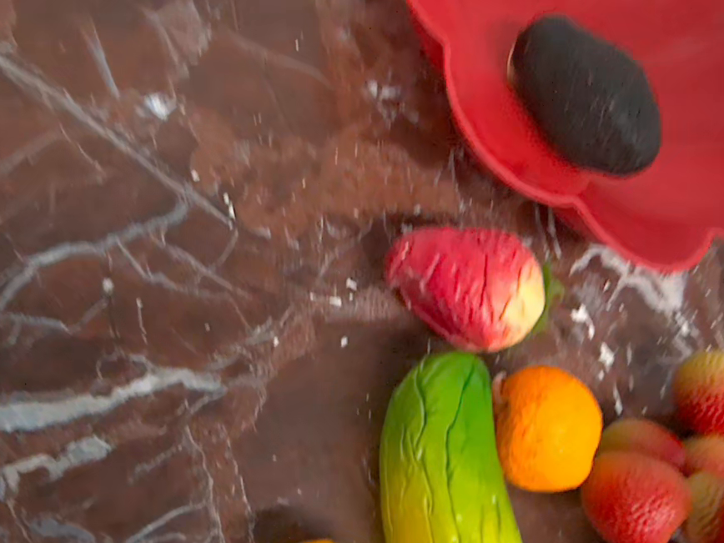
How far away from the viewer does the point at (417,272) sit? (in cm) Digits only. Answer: 23.4
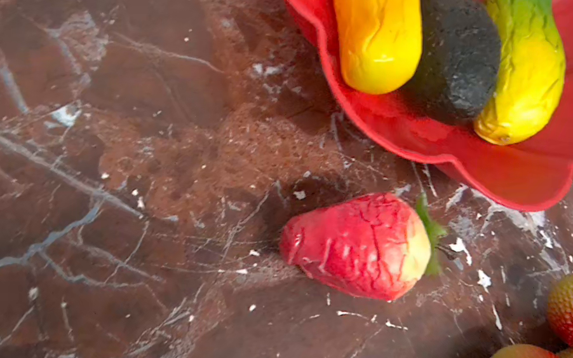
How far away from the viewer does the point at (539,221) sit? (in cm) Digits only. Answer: 30.8
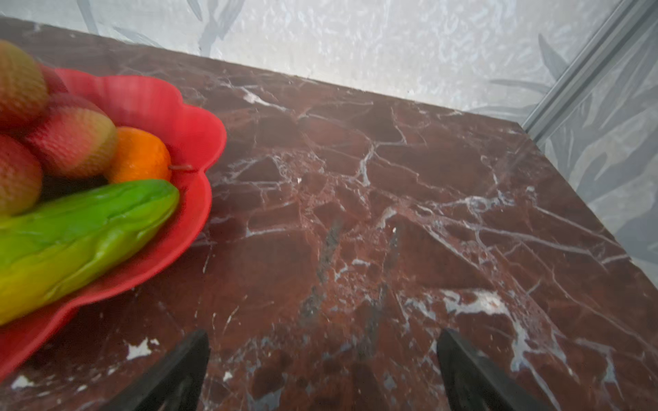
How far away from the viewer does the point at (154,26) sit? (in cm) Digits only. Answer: 40.2
